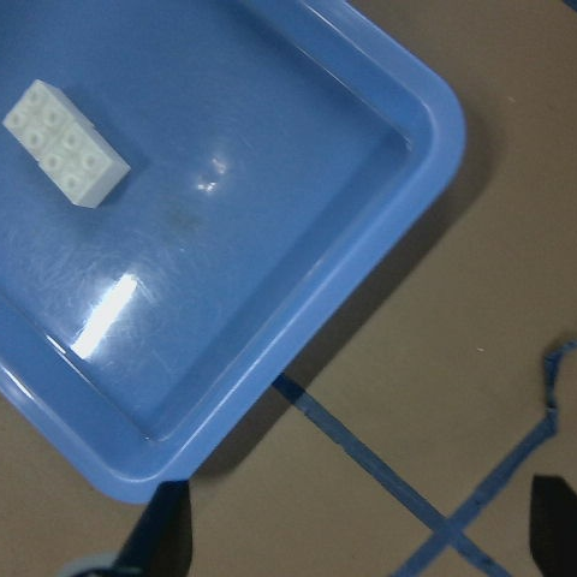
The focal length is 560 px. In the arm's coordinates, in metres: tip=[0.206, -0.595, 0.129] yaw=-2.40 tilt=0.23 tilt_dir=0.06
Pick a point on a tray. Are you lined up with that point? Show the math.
Tray: at (285, 138)
Where the gripper would land: (385, 405)
Error right in the picture ~ -0.048 m
Error up in the picture ~ 0.142 m
Picture right, in the arm's axes = (cos(yaw), sin(yaw)) = (cos(-2.40), sin(-2.40)) = (-0.737, -0.675)
Picture up, in the arm's axes = (-sin(yaw), cos(yaw)) = (0.675, -0.737)
Move = error right * picture right + error up * picture up = -0.048 * (-0.737, -0.675) + 0.142 * (0.675, -0.737) = (0.131, -0.072) m
Goal = tip + move = (0.206, -0.595) + (0.131, -0.072) = (0.337, -0.667) m
Distance to move = sqrt(0.131**2 + (-0.072)**2) = 0.149 m
Lined up (within 0.02 m)? 0.149 >= 0.02, so no
